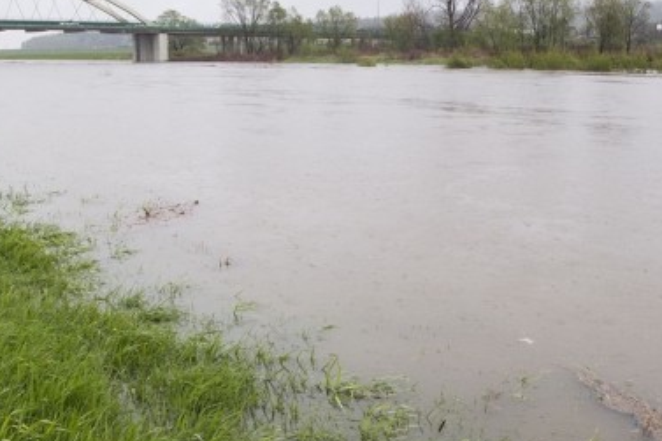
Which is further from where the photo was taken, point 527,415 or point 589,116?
point 589,116

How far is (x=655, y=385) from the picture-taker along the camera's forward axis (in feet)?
14.0

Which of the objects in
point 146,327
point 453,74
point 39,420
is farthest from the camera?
point 453,74

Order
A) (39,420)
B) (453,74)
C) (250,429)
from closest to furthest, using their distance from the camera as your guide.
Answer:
(39,420)
(250,429)
(453,74)

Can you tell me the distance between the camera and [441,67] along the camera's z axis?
6304 centimetres

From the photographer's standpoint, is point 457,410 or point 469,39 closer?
point 457,410

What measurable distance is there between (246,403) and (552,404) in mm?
1617

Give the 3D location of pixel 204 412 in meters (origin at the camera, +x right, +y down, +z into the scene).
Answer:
(-0.63, 0.94, 3.68)

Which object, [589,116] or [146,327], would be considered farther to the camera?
[589,116]

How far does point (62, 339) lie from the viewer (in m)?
4.29

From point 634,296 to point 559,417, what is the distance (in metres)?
2.12

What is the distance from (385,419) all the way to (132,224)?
15.9ft

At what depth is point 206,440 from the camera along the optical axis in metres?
3.45

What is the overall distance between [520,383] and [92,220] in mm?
5365

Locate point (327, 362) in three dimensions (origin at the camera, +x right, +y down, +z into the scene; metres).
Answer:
(-0.02, 0.85, 4.49)

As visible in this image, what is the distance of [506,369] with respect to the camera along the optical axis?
4.45m

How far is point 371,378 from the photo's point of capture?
4309mm

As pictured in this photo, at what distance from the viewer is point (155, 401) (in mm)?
3846

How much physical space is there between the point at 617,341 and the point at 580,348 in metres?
0.28

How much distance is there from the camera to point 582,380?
170 inches

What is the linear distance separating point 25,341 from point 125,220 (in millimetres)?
4063

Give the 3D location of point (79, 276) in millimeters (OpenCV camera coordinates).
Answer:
(-2030, 453, 5965)

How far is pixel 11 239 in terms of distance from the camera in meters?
6.57
